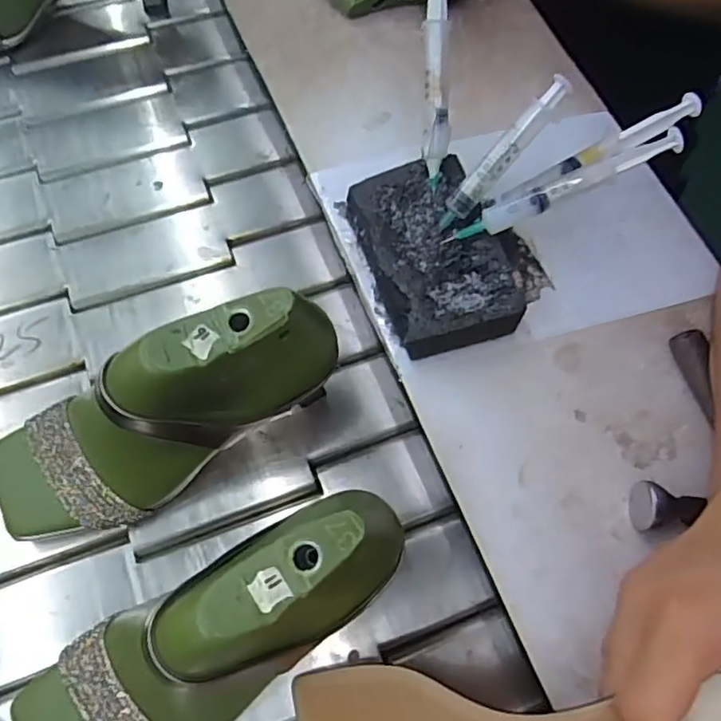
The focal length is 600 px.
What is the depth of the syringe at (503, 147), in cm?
37.3
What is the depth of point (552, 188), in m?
0.37
